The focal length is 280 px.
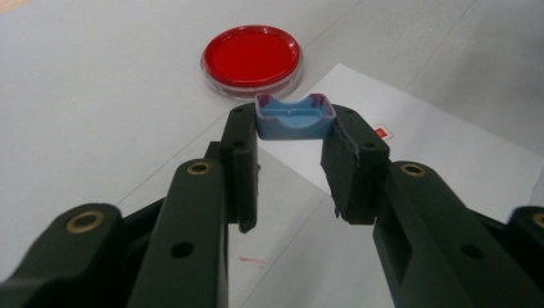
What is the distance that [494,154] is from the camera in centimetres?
17.4

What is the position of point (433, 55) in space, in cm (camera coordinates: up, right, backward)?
(8.3, 13.6, -23.3)

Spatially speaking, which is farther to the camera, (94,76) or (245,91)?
(94,76)

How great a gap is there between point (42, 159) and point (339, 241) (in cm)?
19.3

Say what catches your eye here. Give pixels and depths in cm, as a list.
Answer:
- white paper sheet [449, 159]: 17.3 cm
- red dish [252, 57]: 21.8 cm
- small blue cap [295, 117]: 8.2 cm

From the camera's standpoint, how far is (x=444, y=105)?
199 millimetres

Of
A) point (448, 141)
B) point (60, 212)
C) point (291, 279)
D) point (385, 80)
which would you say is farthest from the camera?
point (385, 80)

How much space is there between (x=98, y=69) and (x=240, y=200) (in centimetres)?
22.7

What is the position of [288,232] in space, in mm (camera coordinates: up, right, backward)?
(-42, 8, -149)

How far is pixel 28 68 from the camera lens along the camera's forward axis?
0.24m

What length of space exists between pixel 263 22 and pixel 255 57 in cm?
7.4

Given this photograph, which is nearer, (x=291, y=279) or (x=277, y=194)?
(x=291, y=279)

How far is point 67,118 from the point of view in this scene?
20.2cm

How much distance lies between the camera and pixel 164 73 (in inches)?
9.00

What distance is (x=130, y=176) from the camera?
17.2cm

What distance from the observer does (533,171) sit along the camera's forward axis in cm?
16.6

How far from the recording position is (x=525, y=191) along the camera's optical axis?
0.520 feet

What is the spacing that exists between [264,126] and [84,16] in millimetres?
312
